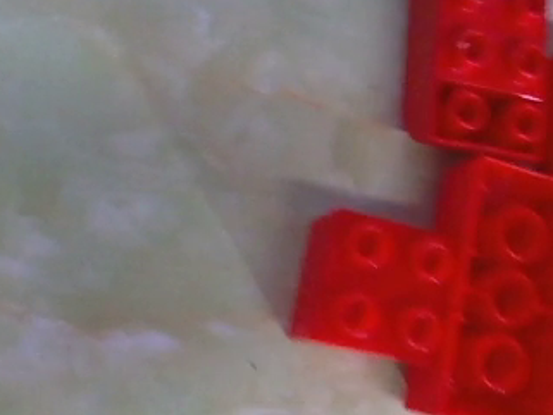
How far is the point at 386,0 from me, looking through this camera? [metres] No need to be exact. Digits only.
0.19
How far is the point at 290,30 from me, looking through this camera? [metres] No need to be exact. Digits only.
0.18
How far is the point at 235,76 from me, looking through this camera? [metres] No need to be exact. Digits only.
0.18
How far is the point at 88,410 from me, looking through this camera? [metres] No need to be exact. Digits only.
0.15
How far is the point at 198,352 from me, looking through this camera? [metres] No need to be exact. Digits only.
0.16
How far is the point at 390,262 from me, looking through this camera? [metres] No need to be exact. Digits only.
0.16
